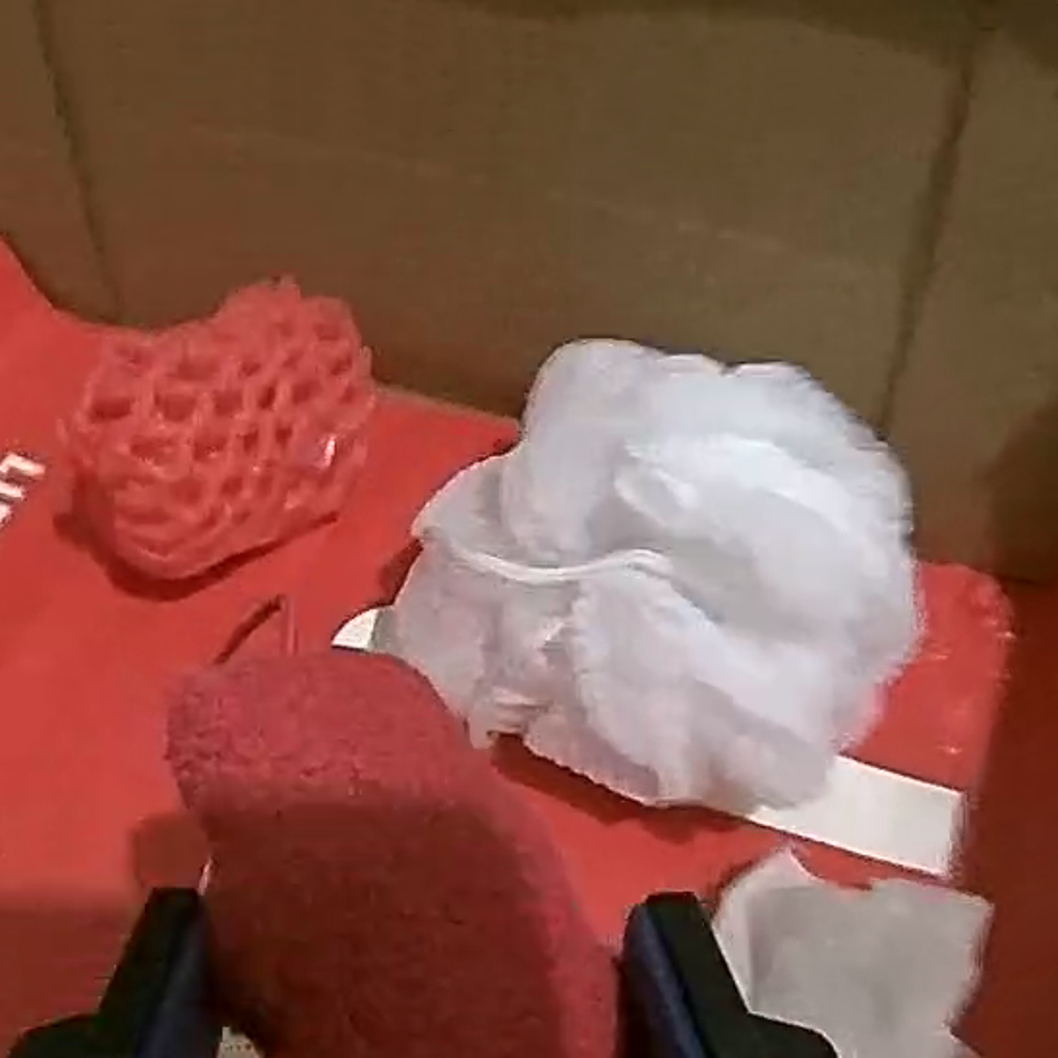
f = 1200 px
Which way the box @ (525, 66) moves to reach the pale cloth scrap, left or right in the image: right.
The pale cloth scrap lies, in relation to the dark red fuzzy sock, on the right side of it in the image.
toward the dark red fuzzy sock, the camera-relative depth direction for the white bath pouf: closer
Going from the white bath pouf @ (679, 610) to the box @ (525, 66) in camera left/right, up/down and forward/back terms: 1 inch left, 4 inches up and 1 inch forward.
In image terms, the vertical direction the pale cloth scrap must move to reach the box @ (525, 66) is up.
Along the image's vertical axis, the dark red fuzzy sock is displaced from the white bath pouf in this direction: down.
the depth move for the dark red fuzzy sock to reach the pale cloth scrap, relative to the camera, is farther
